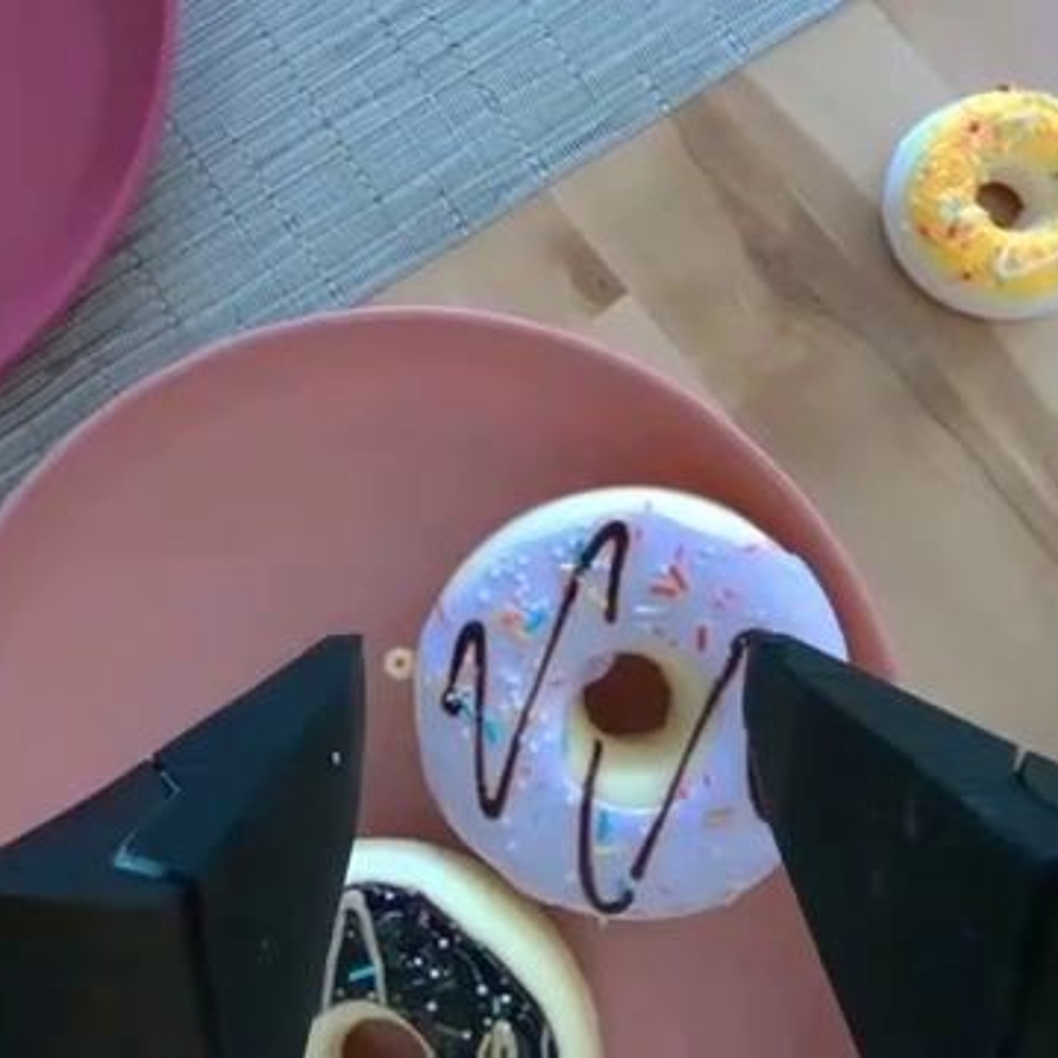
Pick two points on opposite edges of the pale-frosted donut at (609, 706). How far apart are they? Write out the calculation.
Actual size ≈ 7.8 cm
Edges: (550, 901), (681, 495)
Size in pixels = √((681 - 550)² + (901 - 495)²) = 427 px
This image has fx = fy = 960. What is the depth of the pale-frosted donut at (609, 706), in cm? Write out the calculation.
Depth = focal length × actual size / size in pixels = 960 × 7.8 / 427 = 17.5 cm
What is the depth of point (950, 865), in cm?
7.0
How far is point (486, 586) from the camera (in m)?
0.181
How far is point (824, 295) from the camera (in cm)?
21.7
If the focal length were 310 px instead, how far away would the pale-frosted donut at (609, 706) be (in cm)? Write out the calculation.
Depth = focal length × actual size / size in pixels = 310 × 7.8 / 427 = 5.7 cm
